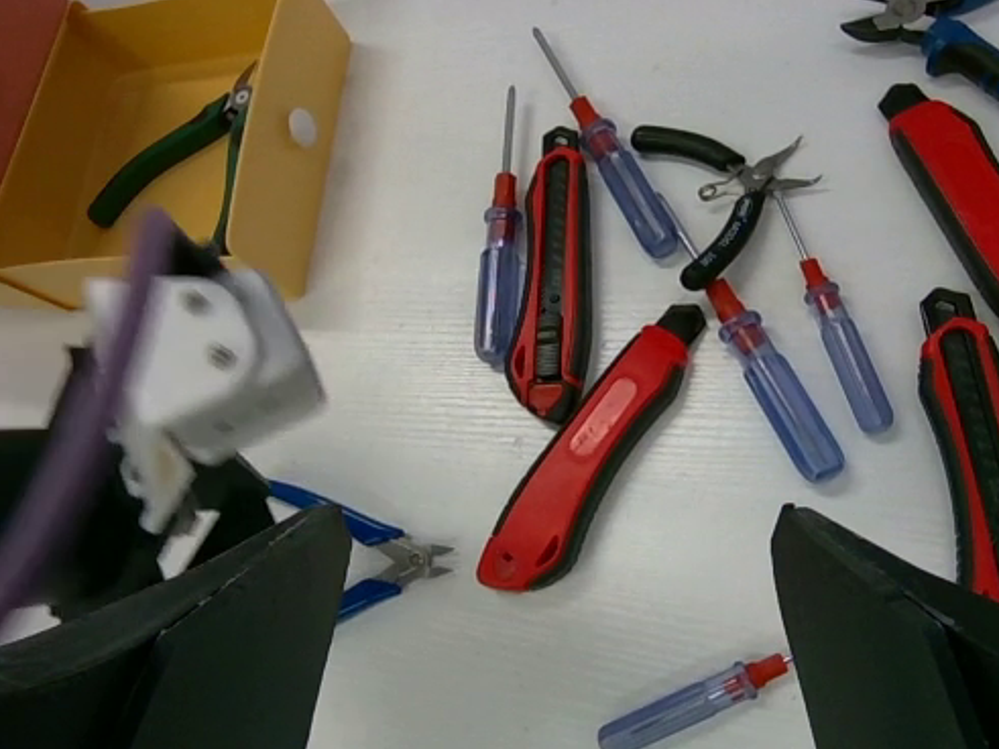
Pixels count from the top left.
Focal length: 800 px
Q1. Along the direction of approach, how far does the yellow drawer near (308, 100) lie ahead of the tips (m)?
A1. 0.357 m

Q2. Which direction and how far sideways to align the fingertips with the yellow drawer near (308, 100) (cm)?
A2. Left: 14.6 cm

